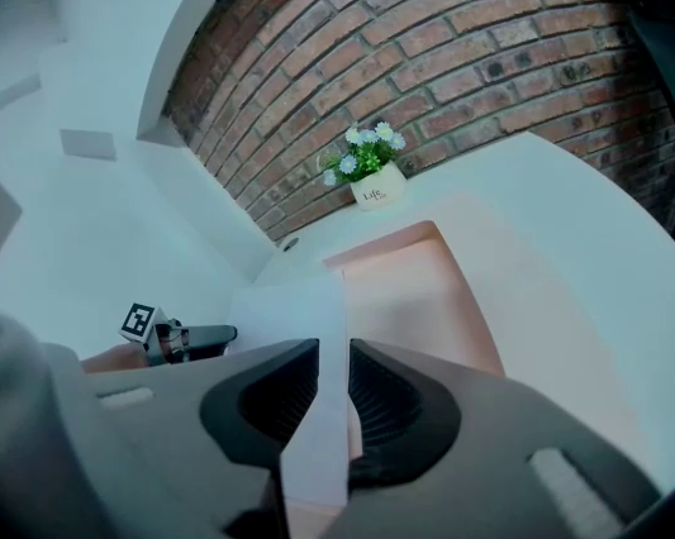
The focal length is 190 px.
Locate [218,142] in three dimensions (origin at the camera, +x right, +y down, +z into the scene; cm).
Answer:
(-38.8, -40.2, 48.2)

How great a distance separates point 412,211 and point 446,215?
0.153m

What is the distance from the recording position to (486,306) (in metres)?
0.102

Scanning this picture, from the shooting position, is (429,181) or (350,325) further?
(429,181)

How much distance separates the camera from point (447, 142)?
1.096 feet

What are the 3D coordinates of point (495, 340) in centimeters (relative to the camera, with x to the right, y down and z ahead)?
(8.6, 4.1, 8.7)

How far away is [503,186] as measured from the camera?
219 millimetres

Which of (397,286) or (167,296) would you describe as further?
(167,296)

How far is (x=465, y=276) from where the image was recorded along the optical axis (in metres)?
0.125

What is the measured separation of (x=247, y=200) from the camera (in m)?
0.635

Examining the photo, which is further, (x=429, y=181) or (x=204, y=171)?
(x=204, y=171)

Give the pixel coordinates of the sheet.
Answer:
(295, 304)

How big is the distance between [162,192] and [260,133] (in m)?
0.385

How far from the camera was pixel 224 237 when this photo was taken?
63.1 cm

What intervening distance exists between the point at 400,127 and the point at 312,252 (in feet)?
1.169

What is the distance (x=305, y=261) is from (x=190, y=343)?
0.286 metres

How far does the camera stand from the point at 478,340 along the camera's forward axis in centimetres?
13.8

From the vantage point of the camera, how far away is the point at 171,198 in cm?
49.3
